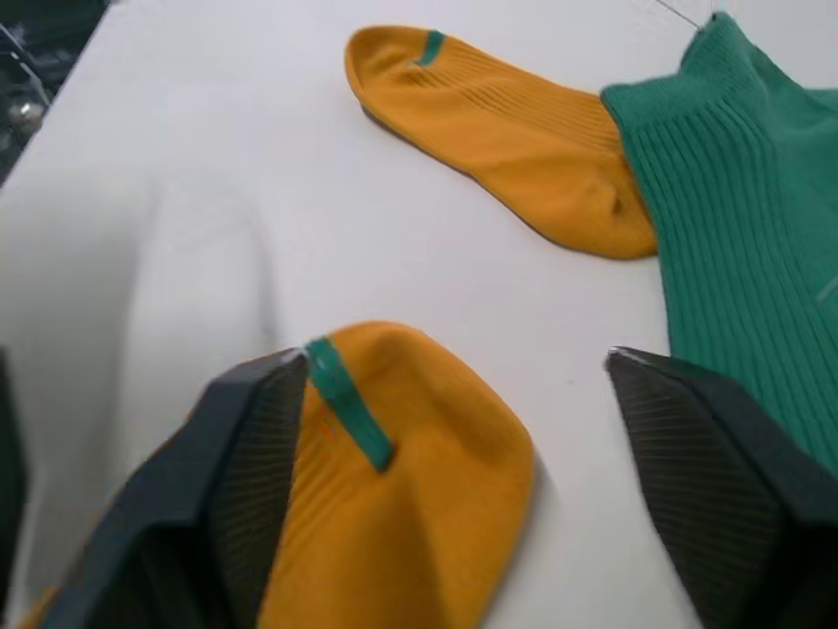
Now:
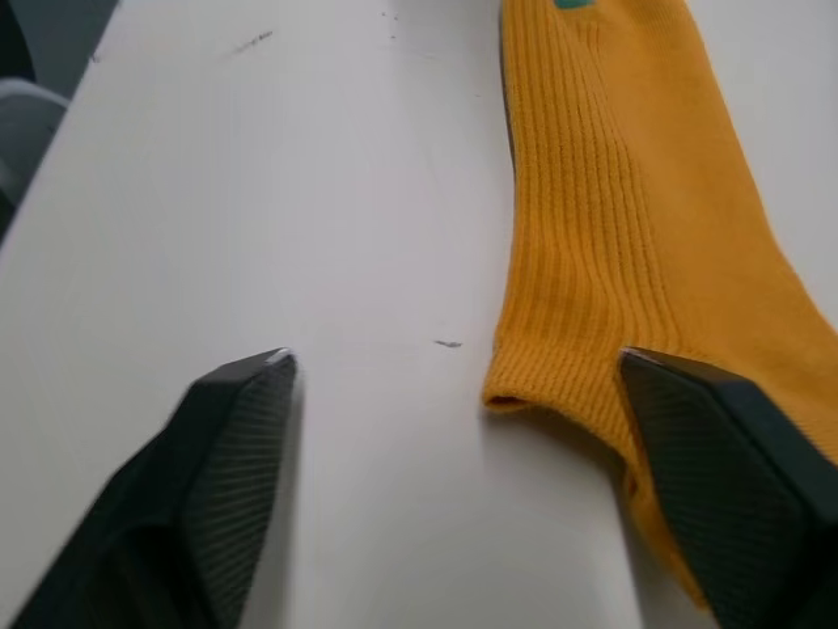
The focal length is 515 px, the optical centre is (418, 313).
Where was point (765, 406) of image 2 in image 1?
on the gripper
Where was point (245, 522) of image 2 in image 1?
on the gripper
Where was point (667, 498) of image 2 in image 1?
on the gripper
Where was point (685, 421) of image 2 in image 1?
on the gripper
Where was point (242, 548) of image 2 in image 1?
on the gripper
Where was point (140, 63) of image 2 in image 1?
out of view
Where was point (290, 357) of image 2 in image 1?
on the gripper
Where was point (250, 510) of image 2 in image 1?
on the gripper
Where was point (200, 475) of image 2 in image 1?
on the gripper
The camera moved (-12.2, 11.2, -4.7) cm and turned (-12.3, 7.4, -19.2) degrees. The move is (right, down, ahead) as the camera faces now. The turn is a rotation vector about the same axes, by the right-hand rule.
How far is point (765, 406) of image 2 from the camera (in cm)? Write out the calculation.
In image 1: it moves with the camera, so can't triangulate
Depth by eye ≈ 6.9 cm
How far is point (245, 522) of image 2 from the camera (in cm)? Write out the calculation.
In image 1: it moves with the camera, so can't triangulate
Depth by eye ≈ 7.5 cm
